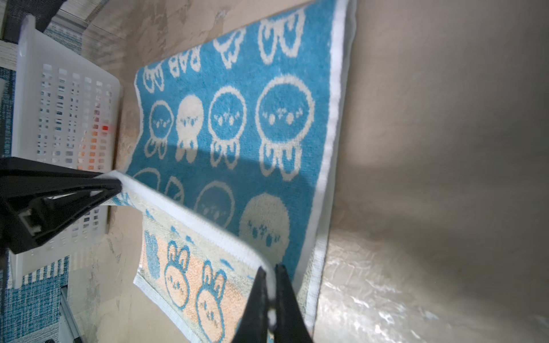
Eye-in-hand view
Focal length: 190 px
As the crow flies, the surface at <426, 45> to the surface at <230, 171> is 14.7cm.
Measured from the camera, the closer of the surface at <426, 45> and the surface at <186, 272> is the surface at <426, 45>.
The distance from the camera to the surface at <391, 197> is 10.8cm.
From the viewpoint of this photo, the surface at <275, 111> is 14.1cm away.
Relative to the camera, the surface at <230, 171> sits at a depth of 16.6cm.
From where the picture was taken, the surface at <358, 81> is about 11.8cm away.
